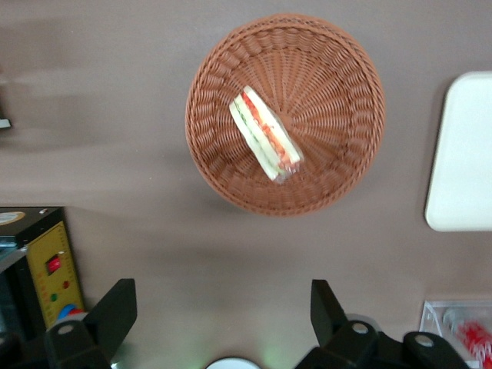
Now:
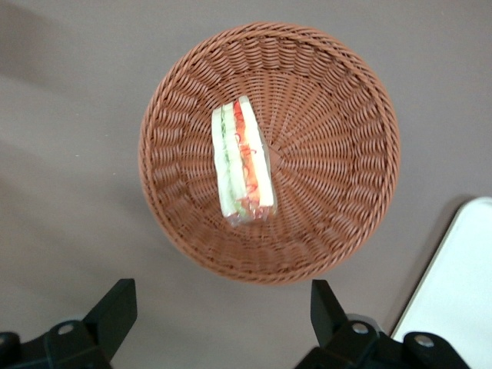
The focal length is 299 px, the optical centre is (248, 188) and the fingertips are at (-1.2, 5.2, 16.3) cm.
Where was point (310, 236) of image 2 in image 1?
[336, 163]
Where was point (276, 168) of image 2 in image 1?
[291, 126]
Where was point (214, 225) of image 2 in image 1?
[264, 185]
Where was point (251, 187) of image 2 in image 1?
[281, 153]
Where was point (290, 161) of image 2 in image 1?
[300, 116]
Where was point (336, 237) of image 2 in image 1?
[355, 157]
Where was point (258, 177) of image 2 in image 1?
[283, 145]
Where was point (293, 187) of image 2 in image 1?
[309, 134]
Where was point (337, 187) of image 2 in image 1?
[342, 120]
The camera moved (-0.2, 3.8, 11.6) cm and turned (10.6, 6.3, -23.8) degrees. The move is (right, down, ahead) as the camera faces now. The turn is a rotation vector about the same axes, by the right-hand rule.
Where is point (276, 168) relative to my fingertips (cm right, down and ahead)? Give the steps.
Match in image 1: (291, 126)
Lens distortion: small
Without the rotation = (291, 126) rotated by (-10.6, -6.3, 23.8) degrees = (268, 196)
Disparity in y = 196 - 168 = 28 px
Pixels from centre = 196 - 188 = 8 px
Depth = (focal length · move down - pixels from centre · move ahead) / disparity = (299 · 3.8 - 8 · 11.6) / 28 = (1136.2 - 92.8) / 28 = 1043.4 / 28 = 37.3 cm
Right of the camera = (x - centre x) · depth / focal length = (276 - 248) · 37.3 / 299 = 3.5 cm
Down from the camera = (y - centre y) · depth / focal length = (168 - 188) · 37.3 / 299 = -2.5 cm
Offset = (right, down, depth) - fingertips = (3.5, -2.5, 37.3) - (-1.2, 5.2, 16.3) = (4.7, -7.7, 21.0) cm
Between the fingers? no
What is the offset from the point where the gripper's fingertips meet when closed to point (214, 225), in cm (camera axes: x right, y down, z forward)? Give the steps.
Match in image 1: (264, 185)
Lens distortion: small
Without the rotation = (264, 185) rotated by (-10.6, -6.3, 23.8) degrees = (220, 239)
Disparity in y = 239 - 225 = 14 px
Pixels from centre = 239 - 188 = 51 px
Depth = (focal length · move down - pixels from centre · move ahead) / disparity = (299 · 3.8 - 51 · 11.6) / 14 = (1136.2 - 591.6) / 14 = 544.6 / 14 = 38.9 cm
Right of the camera = (x - centre x) · depth / focal length = (214 - 248) · 38.9 / 299 = -4.4 cm
Down from the camera = (y - centre y) · depth / focal length = (225 - 188) · 38.9 / 299 = 4.8 cm
Offset = (right, down, depth) - fingertips = (-4.4, 4.8, 38.9) - (-1.2, 5.2, 16.3) = (-3.2, -0.4, 22.6) cm
Between the fingers? no
